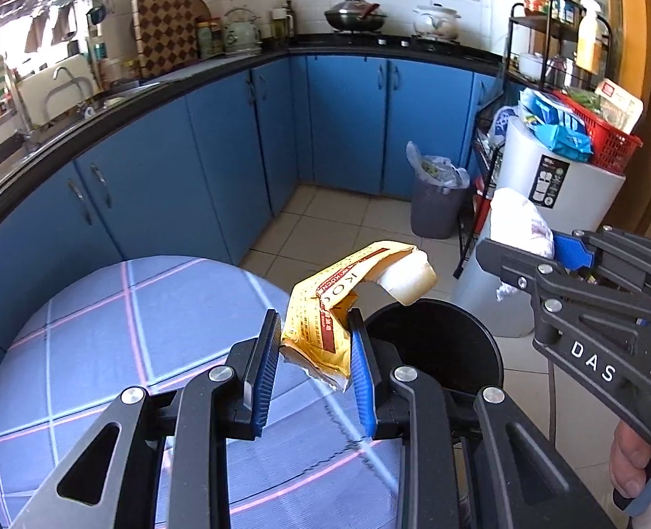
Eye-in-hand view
> Depth to the blue plaid cloth at x=124, y=325, please. Tell me briefly.
It's about 30.4 cm away.
> Where along the depth axis is the crumpled yellow wrapper at x=328, y=321, counting from the camera? Tell me briefly.
The camera is 11.1 cm from the crumpled yellow wrapper at x=328, y=321.
> From where this photo was taken, how far away is the grey lined bin at x=437, y=202? Tell me briefly.
115.0 cm, roughly.
> For this image, is the camera closer to the surface at x=231, y=414 or not, when compared with the black trash bin at x=437, y=344?
Yes.
> depth from camera for the surface at x=470, y=144
Tell me briefly.
I'd estimate 108.1 cm.
> Find the depth of the surface at x=460, y=33. Tell me briefly.
112.6 cm.
> The surface at x=341, y=91 — depth? Tell me briefly.
About 115.5 cm from the camera.
